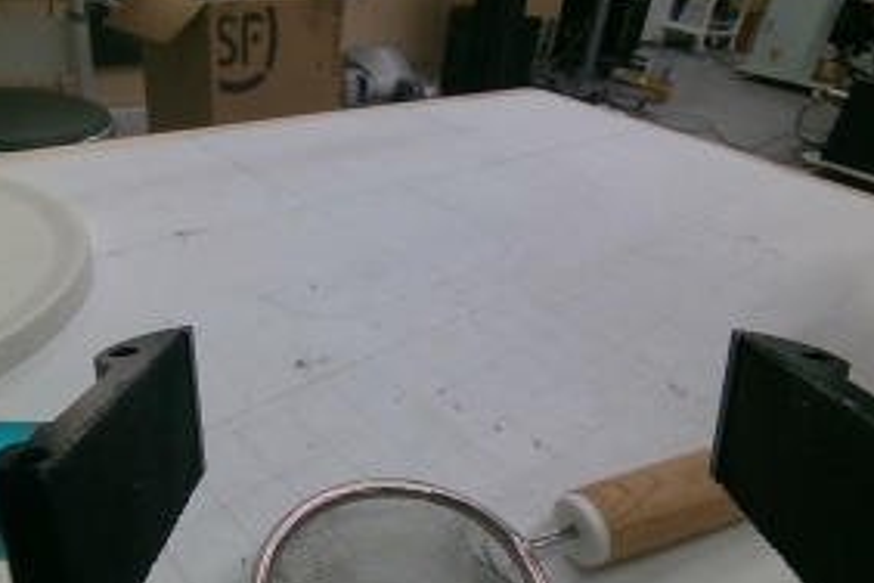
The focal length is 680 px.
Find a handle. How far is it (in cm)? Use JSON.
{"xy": [636, 513], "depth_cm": 18.4}
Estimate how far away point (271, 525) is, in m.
0.187
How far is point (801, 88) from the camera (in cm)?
436.0
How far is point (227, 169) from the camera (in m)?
0.408
